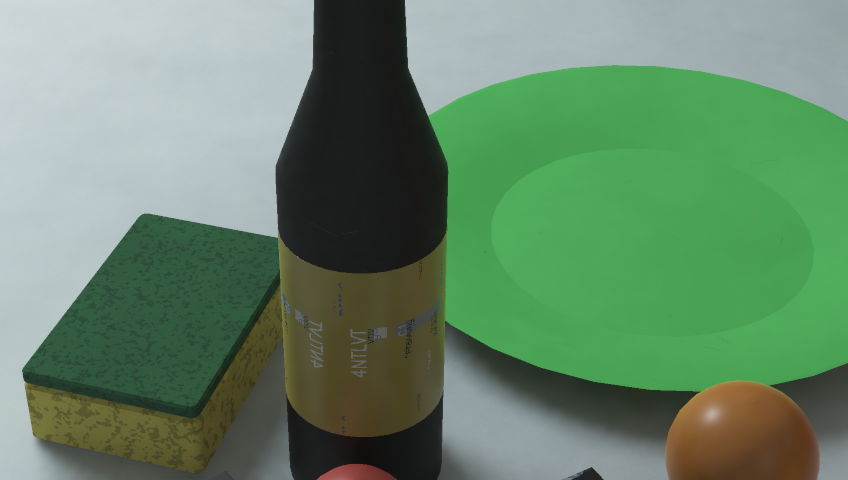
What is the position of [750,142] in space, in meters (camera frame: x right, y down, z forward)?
(0.163, -0.049, 0.834)

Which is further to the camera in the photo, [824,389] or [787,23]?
[787,23]

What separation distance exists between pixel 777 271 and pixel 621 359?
0.356 ft

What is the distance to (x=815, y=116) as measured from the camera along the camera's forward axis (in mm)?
836

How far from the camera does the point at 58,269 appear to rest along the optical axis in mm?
758

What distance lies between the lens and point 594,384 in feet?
2.29

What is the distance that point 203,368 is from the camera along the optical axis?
0.65 metres

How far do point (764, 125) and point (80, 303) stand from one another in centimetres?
36.0

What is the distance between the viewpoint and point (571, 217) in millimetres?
789

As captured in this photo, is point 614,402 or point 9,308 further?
point 9,308

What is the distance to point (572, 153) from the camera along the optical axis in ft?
2.73

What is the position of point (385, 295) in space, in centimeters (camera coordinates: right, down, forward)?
(-1.3, 1.9, 57.4)

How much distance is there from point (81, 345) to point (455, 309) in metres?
0.16

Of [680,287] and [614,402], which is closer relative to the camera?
[614,402]

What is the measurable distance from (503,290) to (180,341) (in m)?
0.15

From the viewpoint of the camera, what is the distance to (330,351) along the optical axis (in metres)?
0.59

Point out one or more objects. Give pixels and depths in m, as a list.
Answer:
- plate (648, 226): 0.784 m

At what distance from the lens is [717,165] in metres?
0.83
